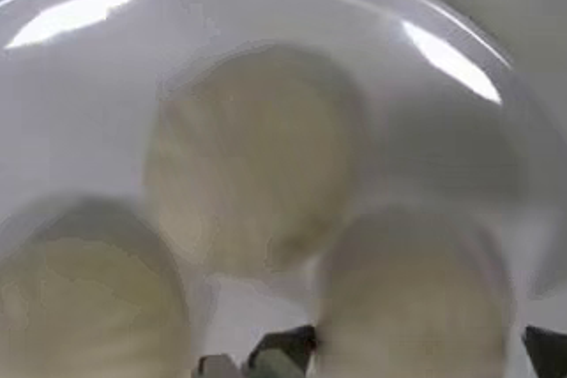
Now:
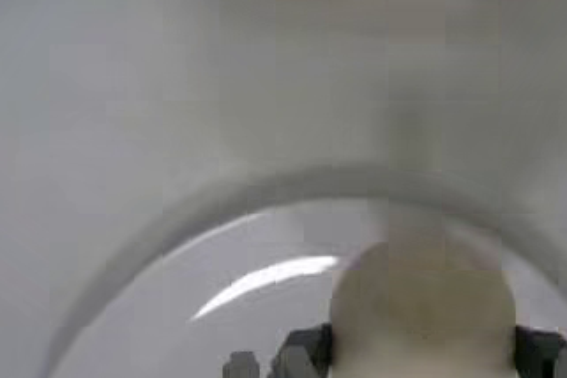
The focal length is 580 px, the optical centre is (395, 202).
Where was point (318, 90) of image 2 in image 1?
out of view
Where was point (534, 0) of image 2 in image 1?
out of view
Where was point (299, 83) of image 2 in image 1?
out of view
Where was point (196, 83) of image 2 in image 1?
out of view
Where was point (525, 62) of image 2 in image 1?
out of view
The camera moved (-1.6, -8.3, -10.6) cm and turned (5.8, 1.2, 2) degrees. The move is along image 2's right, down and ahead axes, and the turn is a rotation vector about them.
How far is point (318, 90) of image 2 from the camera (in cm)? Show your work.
Same point in image 1: out of view, so can't triangulate
Depth ≈ 36.6 cm
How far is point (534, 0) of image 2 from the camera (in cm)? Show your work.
Same point in image 1: out of view, so can't triangulate
Depth ≈ 39.9 cm
